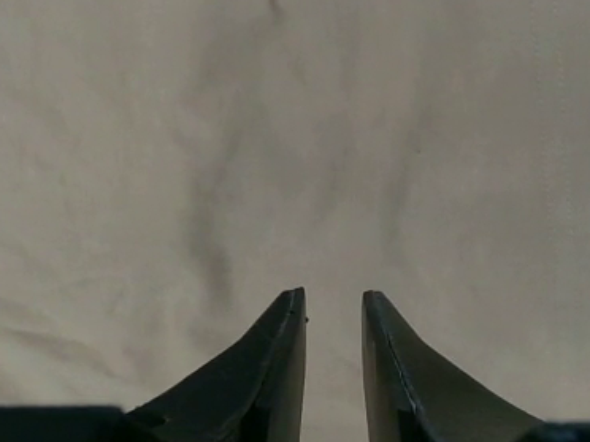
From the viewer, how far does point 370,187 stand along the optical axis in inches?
8.47

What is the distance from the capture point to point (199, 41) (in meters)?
0.21

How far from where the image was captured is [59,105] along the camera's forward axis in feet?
0.74

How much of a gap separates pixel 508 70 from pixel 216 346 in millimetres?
151

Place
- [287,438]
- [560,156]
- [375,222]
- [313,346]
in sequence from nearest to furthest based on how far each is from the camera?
[287,438]
[560,156]
[375,222]
[313,346]

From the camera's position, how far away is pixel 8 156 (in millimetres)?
238

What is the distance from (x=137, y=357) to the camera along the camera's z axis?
262 mm

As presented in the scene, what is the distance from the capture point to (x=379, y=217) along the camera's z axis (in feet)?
0.72

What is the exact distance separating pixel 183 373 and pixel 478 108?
157mm

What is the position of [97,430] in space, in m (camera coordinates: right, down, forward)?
(-0.011, 0.011, 0.034)

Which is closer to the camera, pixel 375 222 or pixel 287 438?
pixel 287 438

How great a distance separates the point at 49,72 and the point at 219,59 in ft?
0.20

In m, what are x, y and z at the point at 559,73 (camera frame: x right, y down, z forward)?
(0.082, -0.046, 0.189)

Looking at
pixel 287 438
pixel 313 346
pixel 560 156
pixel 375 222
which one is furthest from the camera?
pixel 313 346

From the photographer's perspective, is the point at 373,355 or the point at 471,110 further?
the point at 471,110

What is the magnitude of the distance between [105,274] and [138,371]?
0.149 feet

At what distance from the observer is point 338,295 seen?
0.23 m

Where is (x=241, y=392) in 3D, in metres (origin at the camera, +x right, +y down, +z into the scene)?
(-0.007, 0.024, 0.086)

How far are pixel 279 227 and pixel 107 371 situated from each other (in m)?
0.10

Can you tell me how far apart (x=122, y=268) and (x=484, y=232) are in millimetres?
137

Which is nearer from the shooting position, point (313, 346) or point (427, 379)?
point (427, 379)

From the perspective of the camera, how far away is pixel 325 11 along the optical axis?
0.645 ft

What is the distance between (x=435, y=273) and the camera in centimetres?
22.2
